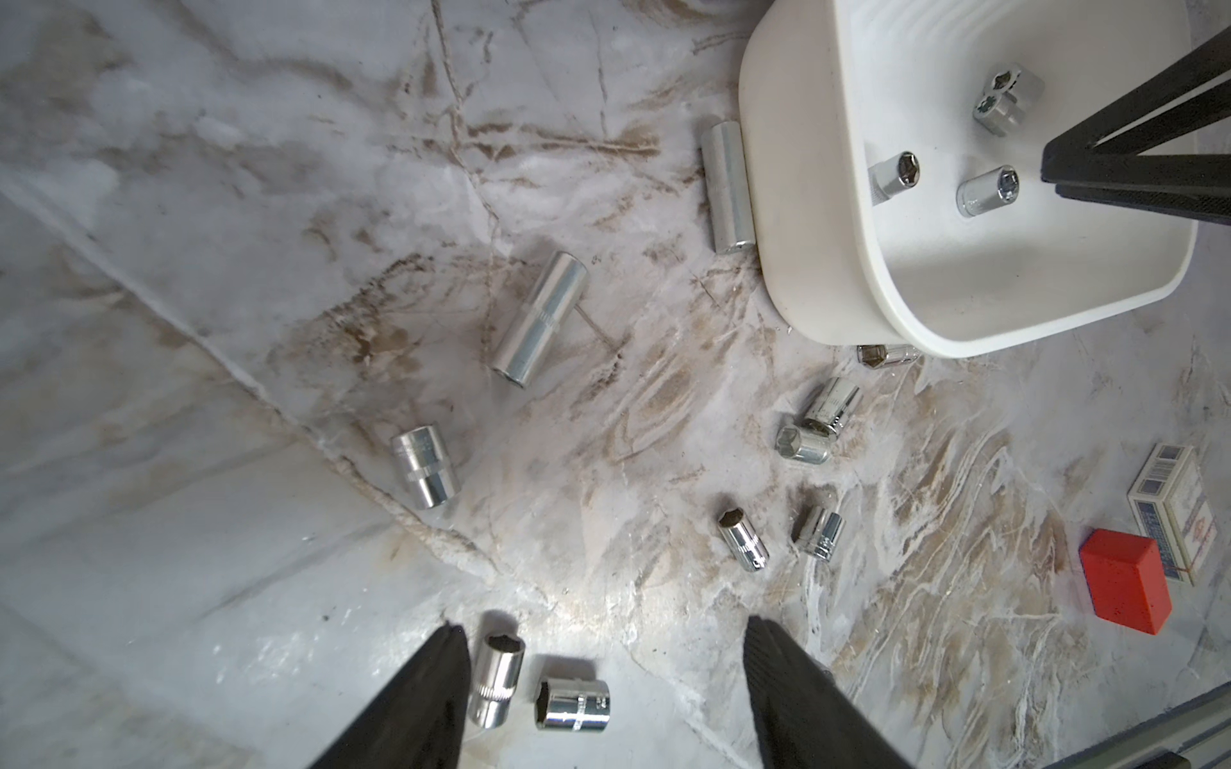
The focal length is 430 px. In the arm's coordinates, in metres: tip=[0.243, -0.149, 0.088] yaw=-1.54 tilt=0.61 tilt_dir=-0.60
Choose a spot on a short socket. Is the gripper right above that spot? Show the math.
Short socket: pixel (420, 455)
Spot straight below the gripper: (531, 540)
Gap right in the image ≈ -0.039 m
Gap up in the image ≈ 0.034 m
Image right, in the arm's axes = (cos(yaw), sin(yaw)) = (cos(-1.54), sin(-1.54)) = (0.031, -1.000)
Image up, in the arm's axes = (-sin(yaw), cos(yaw)) = (1.000, 0.031)
Move = gap right * image right + gap up * image up = -0.039 * (0.031, -1.000) + 0.034 * (1.000, 0.031) = (0.033, 0.040) m
New position = tip + move = (0.243, -0.149) + (0.033, 0.040) = (0.276, -0.109) m
Length of the move = sqrt(0.033^2 + 0.040^2) = 0.052 m
Lined up (within 0.02 m)? 0.052 >= 0.02, so no
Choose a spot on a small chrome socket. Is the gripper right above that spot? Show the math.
Small chrome socket: pixel (985, 193)
Spot straight below the gripper: (531, 540)
Gap right in the image ≈ 0.247 m
Gap up in the image ≈ 0.157 m
Image right, in the arm's axes = (cos(yaw), sin(yaw)) = (cos(-1.54), sin(-1.54)) = (0.031, -1.000)
Image up, in the arm's axes = (-sin(yaw), cos(yaw)) = (1.000, 0.031)
Move = gap right * image right + gap up * image up = 0.247 * (0.031, -1.000) + 0.157 * (1.000, 0.031) = (0.165, -0.242) m
New position = tip + move = (0.243, -0.149) + (0.165, -0.242) = (0.408, -0.391) m
Length of the move = sqrt(0.165^2 + (-0.242)^2) = 0.293 m
Lined up (within 0.02 m)? 0.293 >= 0.02, so no
